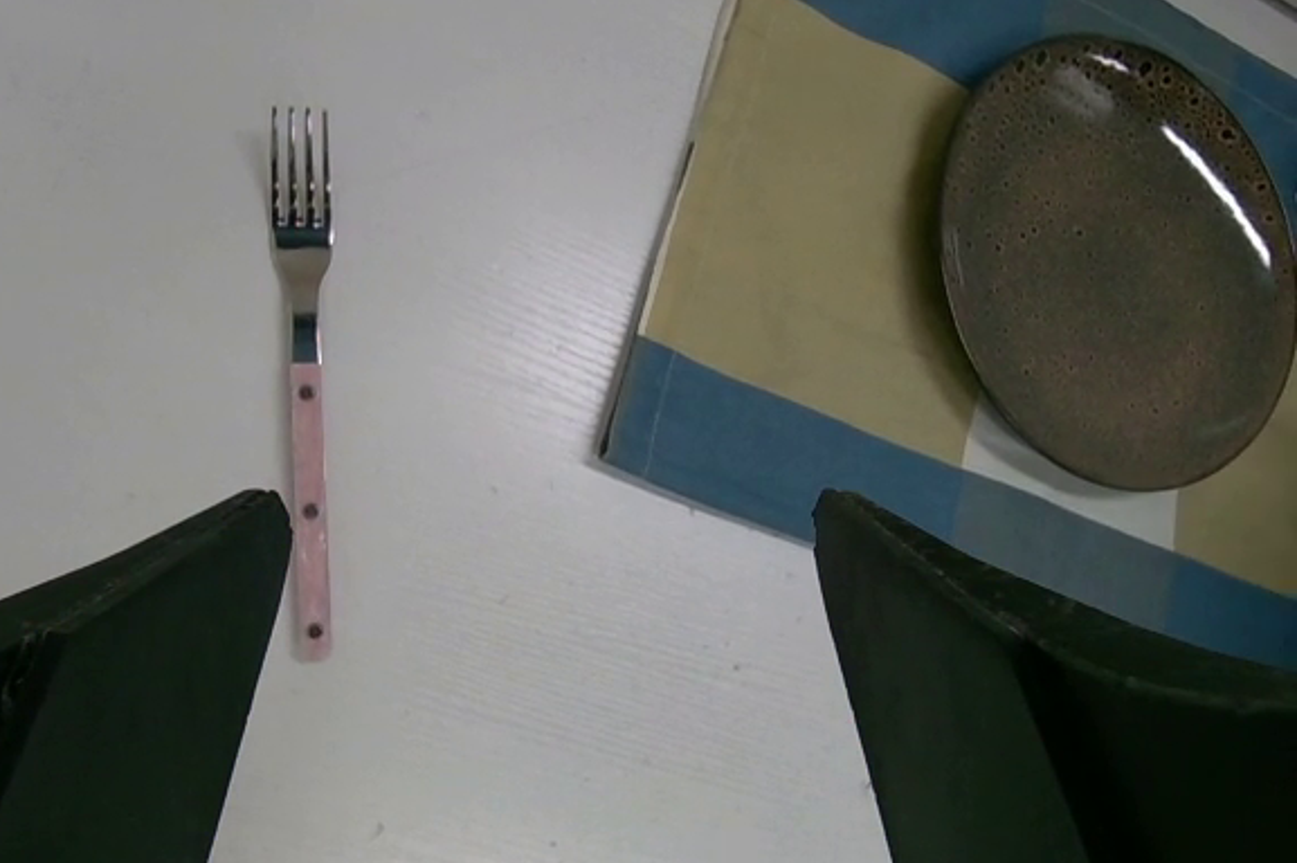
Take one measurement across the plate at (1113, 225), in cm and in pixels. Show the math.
True size ≈ 24.0 cm
Opposite edges: (1108, 39), (1129, 488)
Apparent size = sqrt((1129 - 1108)^2 + (488 - 39)^2) = 449 px
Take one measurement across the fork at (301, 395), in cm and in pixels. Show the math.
True size ≈ 19.2 cm
Opposite edges: (301, 171), (301, 655)
Apparent size = 655 - 171 = 484 px
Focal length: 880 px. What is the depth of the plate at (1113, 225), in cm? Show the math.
Distance = focal length * true size / apparent size = 880 * 24.0 / 449 = 47.0 cm
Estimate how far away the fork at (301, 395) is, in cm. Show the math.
Distance = focal length * true size / apparent size = 880 * 19.2 / 484 = 34.9 cm
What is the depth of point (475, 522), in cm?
36.4
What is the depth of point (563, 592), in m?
0.37
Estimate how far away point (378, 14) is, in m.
0.38
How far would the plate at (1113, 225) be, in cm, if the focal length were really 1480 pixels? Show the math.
Distance = focal length * true size / apparent size = 1480 * 24.0 / 449 = 79.1 cm
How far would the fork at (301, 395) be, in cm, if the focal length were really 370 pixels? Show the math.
Distance = focal length * true size / apparent size = 370 * 19.2 / 484 = 14.7 cm
